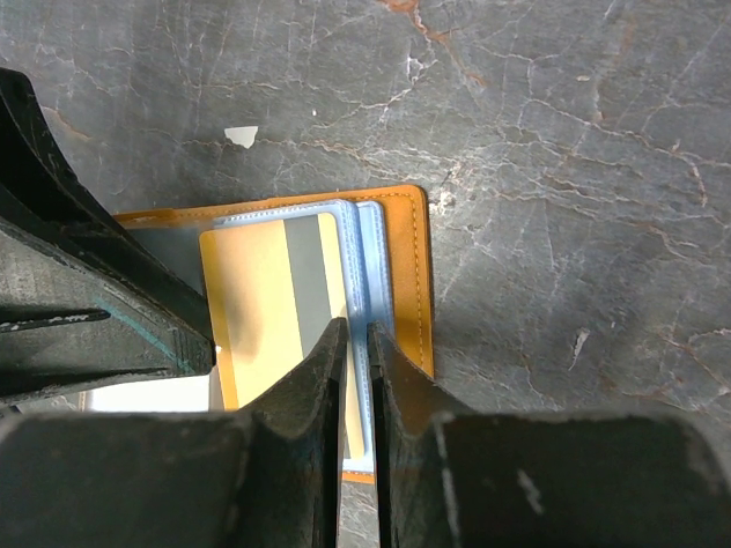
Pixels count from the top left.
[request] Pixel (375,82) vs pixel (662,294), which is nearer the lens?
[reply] pixel (662,294)
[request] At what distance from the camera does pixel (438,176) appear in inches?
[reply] 6
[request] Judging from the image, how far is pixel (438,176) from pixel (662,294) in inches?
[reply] 3
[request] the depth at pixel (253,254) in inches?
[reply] 6
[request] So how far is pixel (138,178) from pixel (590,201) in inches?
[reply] 7
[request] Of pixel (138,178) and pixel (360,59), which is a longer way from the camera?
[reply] pixel (138,178)
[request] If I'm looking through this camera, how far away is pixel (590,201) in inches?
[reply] 5
